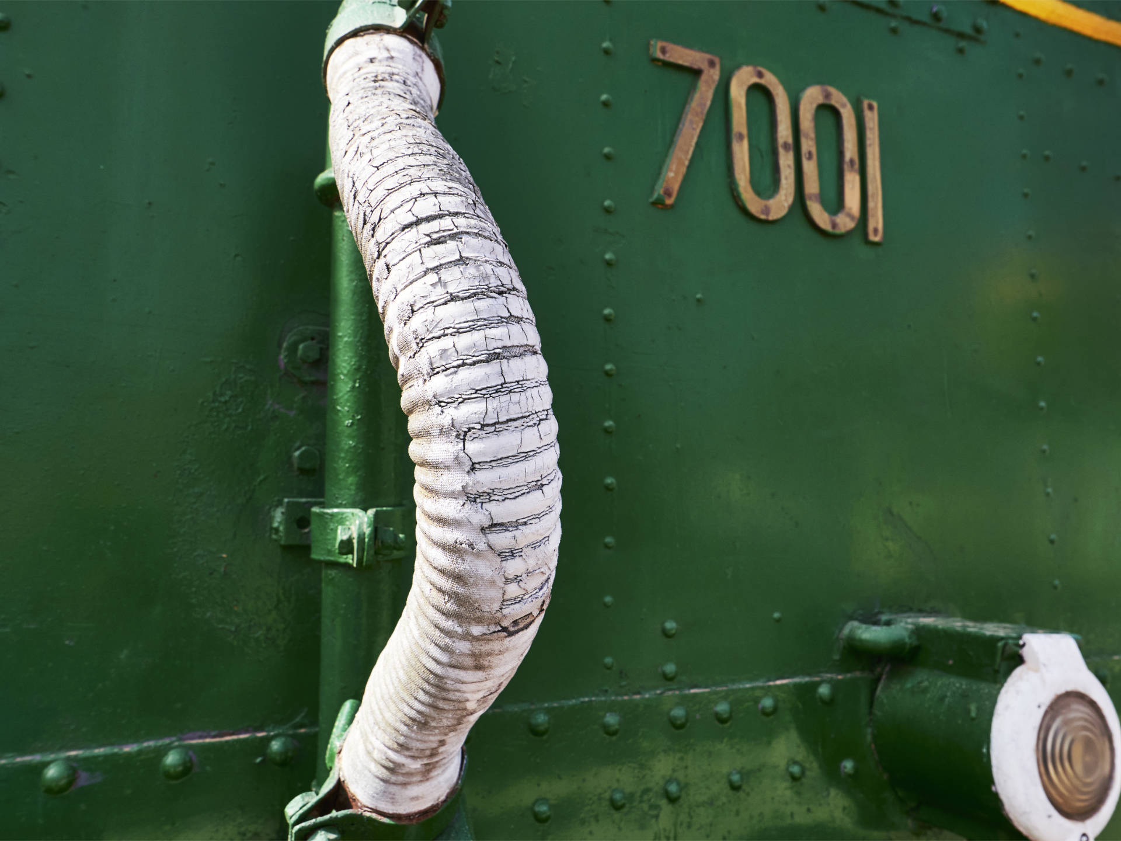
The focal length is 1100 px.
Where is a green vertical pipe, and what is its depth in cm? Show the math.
Location: (358, 480)
Edges: (322, 776), (344, 215)
Size in the image = sqrt((344 - 322)**2 + (776 - 215)**2) = 561 px
Real size ~ 39.3 cm
Distance from the camera = focal length * real size / size in the image = 1100 * 39.3 / 561 = 77.1 cm
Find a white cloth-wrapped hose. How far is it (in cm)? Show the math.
Location: (451, 425)
Edges: (411, 44), (451, 789)
Size in the image = sqrt((451 - 411)**2 + (789 - 44)**2) = 746 px
Real size ~ 42.7 cm
Distance from the camera = focal length * real size / size in the image = 1100 * 42.7 / 746 = 63.0 cm
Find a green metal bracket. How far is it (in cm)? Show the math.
Location: (362, 535)
Edges: (312, 536), (415, 532)
Size in the image = sqrt((415 - 312)**2 + (536 - 532)**2) = 103 px
Real size ~ 7.1 cm
Distance from the camera = focal length * real size / size in the image = 1100 * 7.1 / 103 = 75.8 cm
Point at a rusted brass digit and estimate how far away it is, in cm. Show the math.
Location: (688, 115)
Edges: (671, 205), (693, 51)
Size in the image = sqrt((693 - 671)**2 + (205 - 51)**2) = 156 px
Real size ~ 14.0 cm
Distance from the camera = focal length * real size / size in the image = 1100 * 14.0 / 156 = 98.7 cm
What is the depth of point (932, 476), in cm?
107.4
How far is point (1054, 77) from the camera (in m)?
1.208
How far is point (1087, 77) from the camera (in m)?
1.226
